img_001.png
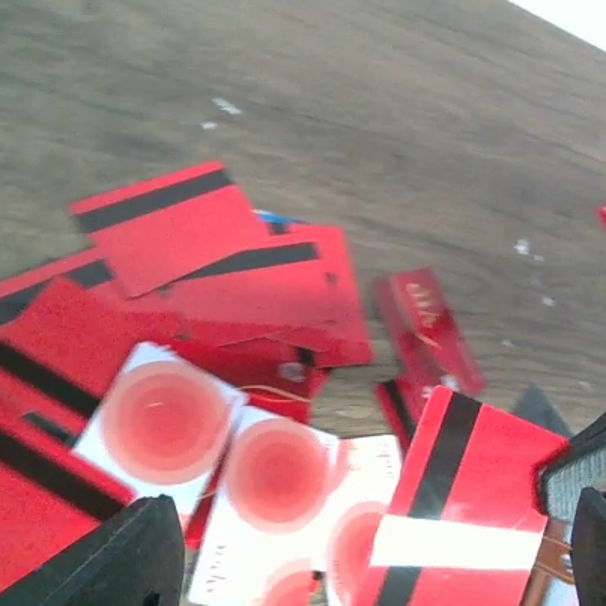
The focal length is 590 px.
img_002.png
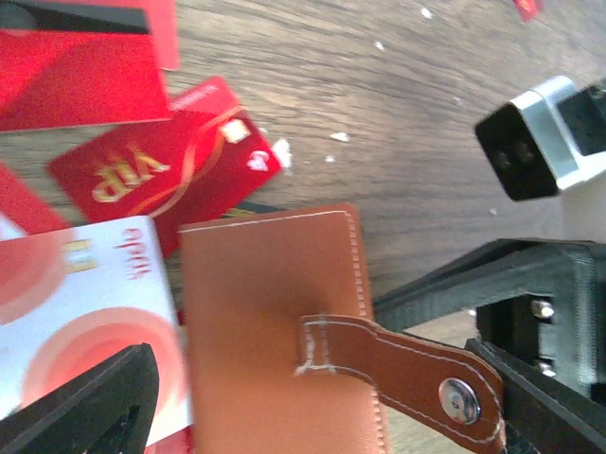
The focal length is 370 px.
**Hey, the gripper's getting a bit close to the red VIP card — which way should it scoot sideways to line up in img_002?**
left

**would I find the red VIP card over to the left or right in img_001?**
right

